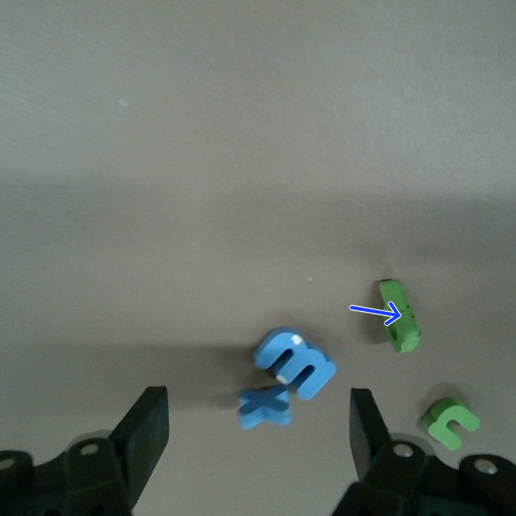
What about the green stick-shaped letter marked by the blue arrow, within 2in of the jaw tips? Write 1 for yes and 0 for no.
0
